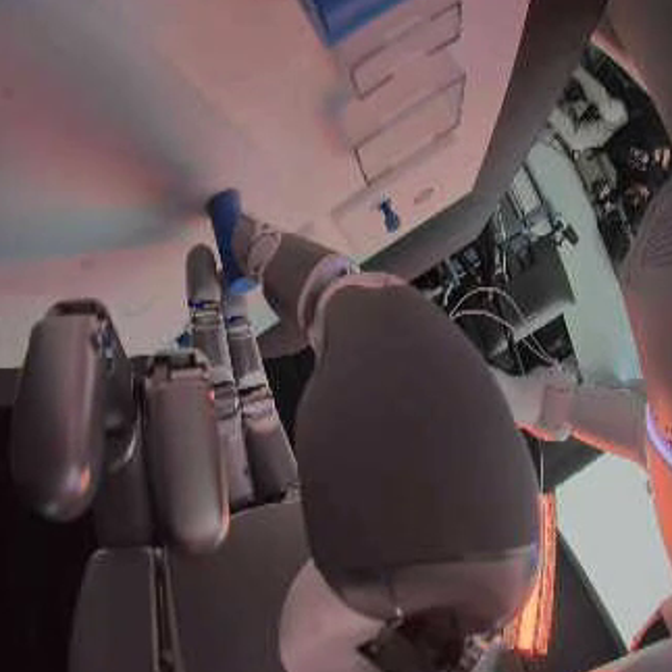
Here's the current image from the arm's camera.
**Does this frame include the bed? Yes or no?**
no

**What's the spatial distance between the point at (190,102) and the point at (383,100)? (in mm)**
87

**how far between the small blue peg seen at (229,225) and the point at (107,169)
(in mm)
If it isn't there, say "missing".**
58

